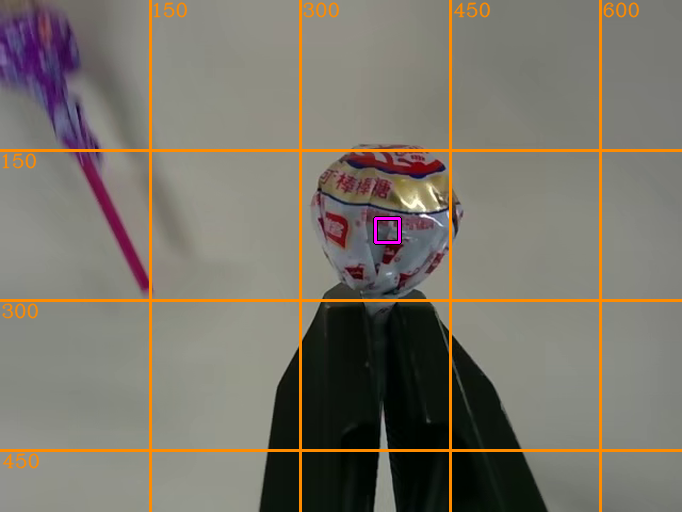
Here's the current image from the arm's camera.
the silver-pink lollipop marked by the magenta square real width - 3 cm
